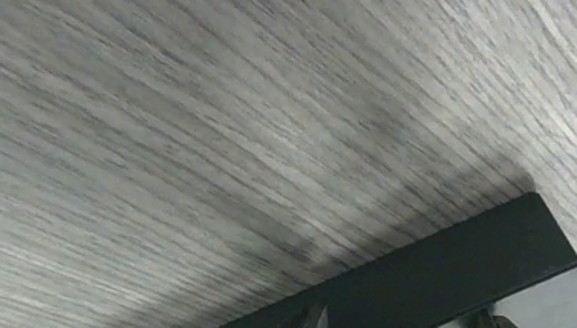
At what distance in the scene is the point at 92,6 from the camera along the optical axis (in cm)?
11.3

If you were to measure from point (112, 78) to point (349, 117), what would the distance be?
0.043 metres

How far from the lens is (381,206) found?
0.492 ft

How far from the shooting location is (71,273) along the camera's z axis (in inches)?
5.83

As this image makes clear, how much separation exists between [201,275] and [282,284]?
0.064 ft

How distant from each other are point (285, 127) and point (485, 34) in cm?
4.3

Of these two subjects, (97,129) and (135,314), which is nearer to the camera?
(97,129)

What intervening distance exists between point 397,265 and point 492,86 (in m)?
0.050

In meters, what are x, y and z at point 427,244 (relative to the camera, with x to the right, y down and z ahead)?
(0.034, 0.020, 0.158)

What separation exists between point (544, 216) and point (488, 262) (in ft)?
0.056

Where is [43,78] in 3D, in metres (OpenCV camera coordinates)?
(-0.039, -0.013, 0.120)

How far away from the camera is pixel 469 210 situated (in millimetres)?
155

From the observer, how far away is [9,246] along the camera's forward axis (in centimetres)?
14.1

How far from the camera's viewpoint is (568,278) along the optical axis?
0.140 m

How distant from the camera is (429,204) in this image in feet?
0.498

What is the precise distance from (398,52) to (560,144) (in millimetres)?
49

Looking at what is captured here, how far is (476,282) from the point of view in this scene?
146 mm

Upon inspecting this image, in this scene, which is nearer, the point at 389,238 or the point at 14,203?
the point at 14,203

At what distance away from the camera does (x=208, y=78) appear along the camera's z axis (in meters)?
0.124

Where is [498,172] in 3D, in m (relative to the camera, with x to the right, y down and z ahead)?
(0.049, 0.002, 0.148)
